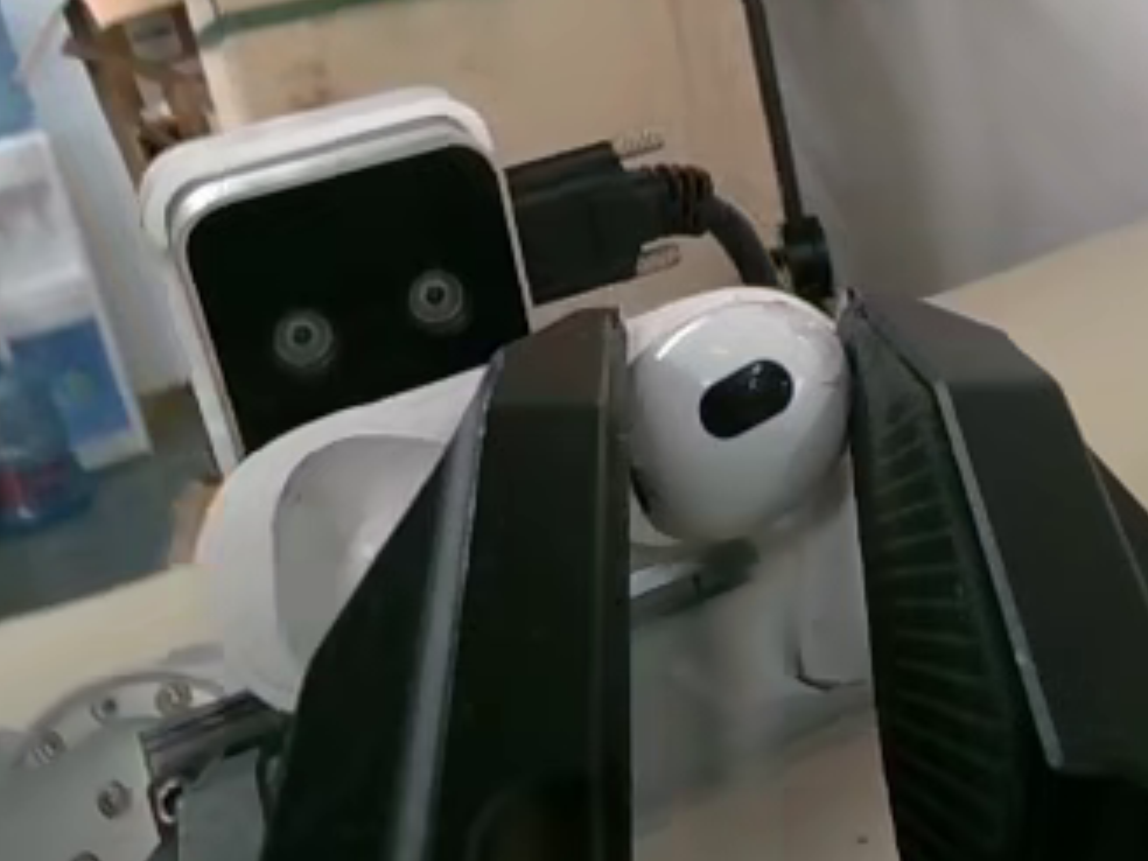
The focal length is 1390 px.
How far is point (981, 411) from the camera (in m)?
0.076
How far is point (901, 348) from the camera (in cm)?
8.6
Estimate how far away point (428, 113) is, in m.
0.186
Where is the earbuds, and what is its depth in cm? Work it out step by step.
Location: (736, 414)
Endpoints: (738, 292), (738, 537)
Span in pixels = 537 - 292 = 245 px
Real span ≈ 1.7 cm
Distance from the camera = focal length · real span / span in pixels = 1390 · 1.7 / 245 = 9.6 cm
